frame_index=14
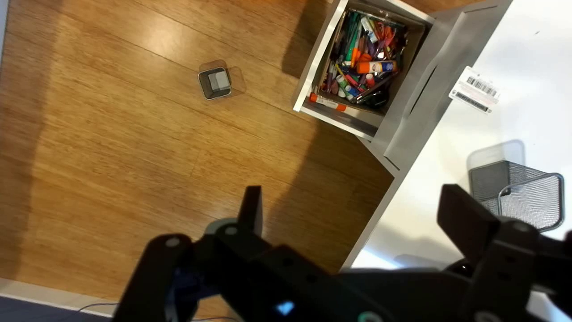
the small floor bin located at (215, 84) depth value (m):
1.17
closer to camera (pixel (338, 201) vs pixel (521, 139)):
pixel (521, 139)
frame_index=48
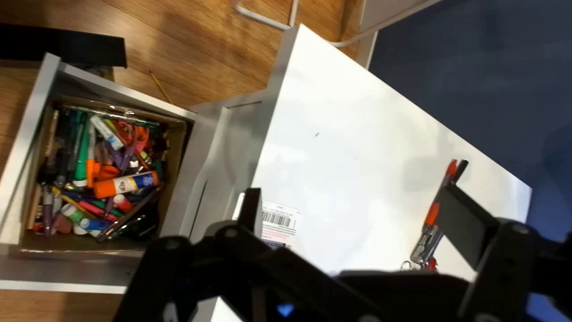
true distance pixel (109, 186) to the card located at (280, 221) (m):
0.35
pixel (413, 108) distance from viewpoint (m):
0.47
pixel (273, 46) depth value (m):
1.15
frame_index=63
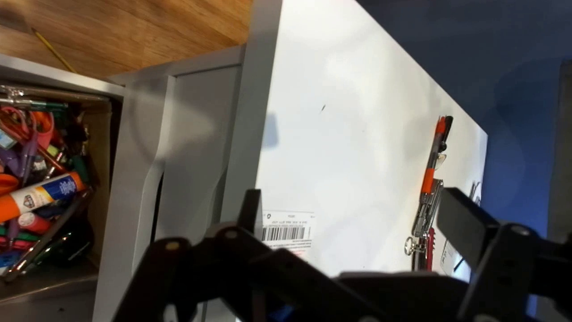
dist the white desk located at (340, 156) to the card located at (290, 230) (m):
0.09
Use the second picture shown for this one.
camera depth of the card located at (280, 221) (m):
0.35
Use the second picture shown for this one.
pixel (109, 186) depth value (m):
0.55
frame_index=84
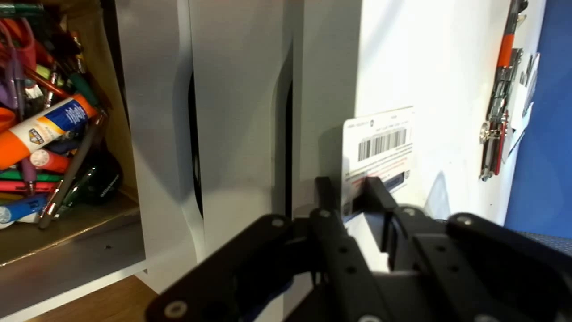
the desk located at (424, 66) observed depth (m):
0.20
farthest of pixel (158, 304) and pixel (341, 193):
pixel (341, 193)
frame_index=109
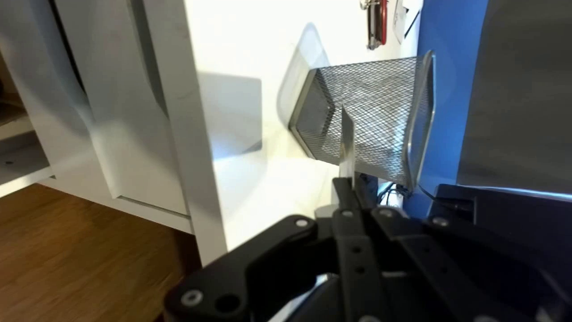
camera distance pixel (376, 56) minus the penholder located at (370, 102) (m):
0.23
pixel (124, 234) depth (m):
1.03
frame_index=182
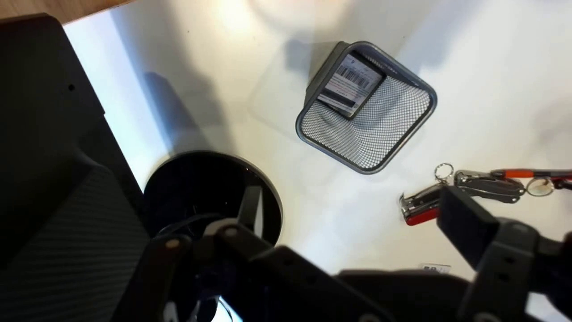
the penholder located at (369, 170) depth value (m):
0.32
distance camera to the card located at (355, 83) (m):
0.36
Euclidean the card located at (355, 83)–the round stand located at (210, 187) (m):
0.23
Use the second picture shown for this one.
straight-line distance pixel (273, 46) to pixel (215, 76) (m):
0.25
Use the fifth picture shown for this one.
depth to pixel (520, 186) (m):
0.78
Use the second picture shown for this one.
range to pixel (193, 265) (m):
0.11
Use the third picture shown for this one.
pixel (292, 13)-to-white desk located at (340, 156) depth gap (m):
0.06
